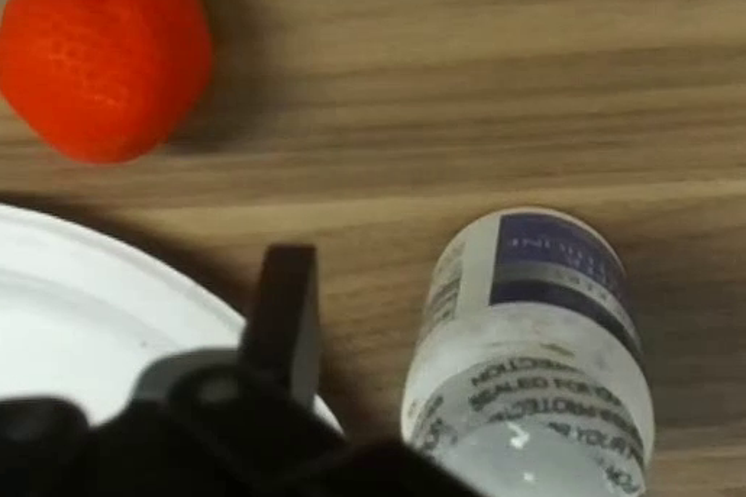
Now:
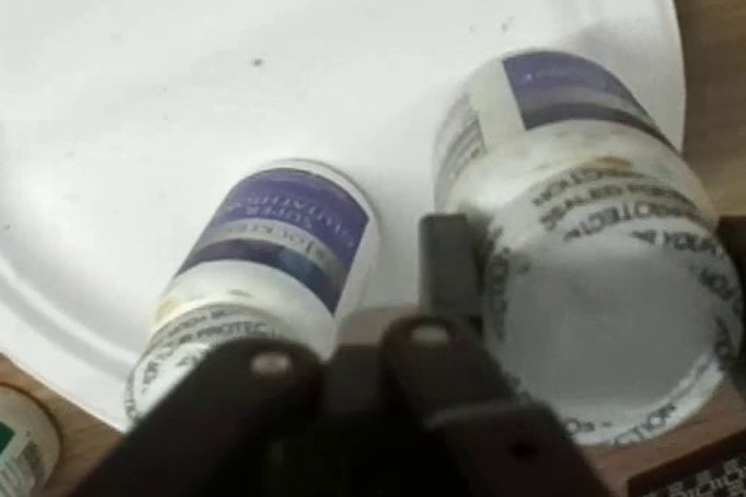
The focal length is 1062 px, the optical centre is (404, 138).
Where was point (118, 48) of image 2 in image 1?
out of view
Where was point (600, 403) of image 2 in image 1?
out of view
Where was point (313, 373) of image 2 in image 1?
on the gripper
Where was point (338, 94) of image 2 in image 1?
out of view
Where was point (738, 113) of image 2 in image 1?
out of view
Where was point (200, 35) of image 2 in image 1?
out of view
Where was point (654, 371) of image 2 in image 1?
out of view
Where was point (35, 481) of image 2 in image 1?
out of view
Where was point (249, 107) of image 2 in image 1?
out of view
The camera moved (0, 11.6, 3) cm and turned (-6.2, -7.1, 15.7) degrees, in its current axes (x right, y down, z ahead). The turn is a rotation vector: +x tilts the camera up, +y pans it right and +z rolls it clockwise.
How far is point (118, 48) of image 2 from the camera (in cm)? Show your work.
In image 1: out of view, so can't triangulate
Estimated depth: about 28.6 cm
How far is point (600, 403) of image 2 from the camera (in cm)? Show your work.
In image 1: out of view, so can't triangulate
Estimated depth: about 16.2 cm
